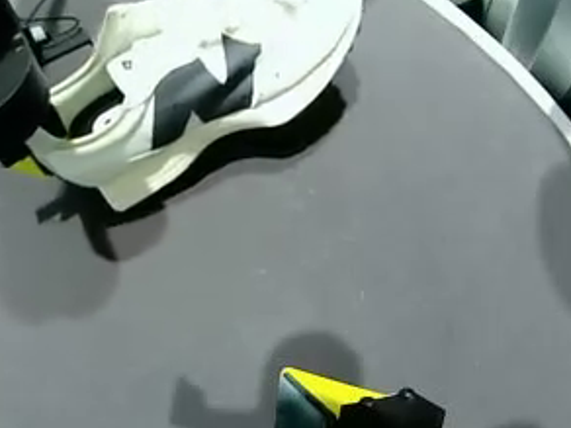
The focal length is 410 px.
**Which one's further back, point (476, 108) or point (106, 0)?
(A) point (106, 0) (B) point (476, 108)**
A

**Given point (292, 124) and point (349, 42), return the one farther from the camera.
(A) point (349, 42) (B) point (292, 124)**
B

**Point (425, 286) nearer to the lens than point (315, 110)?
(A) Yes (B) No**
A

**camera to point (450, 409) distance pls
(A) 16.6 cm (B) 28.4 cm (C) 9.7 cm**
B

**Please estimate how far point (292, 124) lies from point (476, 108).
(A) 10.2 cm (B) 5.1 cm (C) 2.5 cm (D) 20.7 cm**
D

